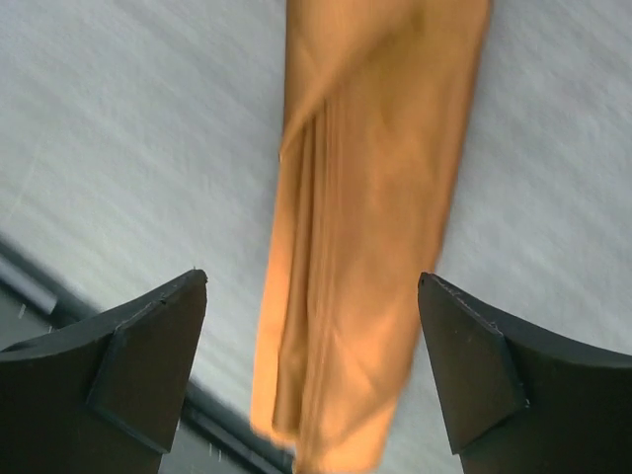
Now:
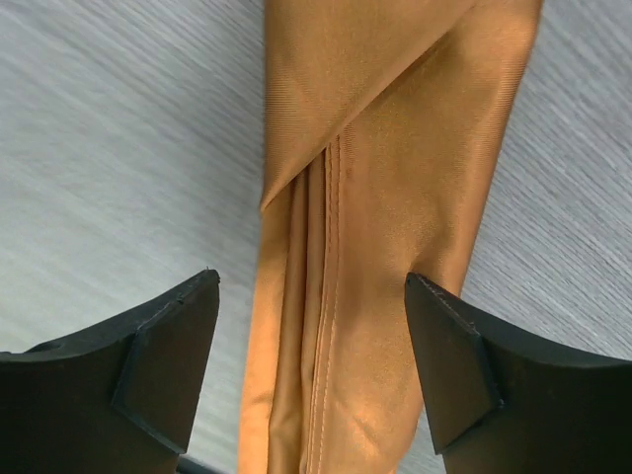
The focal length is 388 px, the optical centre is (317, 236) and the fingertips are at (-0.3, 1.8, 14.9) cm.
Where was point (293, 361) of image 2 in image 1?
[301, 291]
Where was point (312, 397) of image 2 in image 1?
[315, 327]
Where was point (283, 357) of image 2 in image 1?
[293, 288]
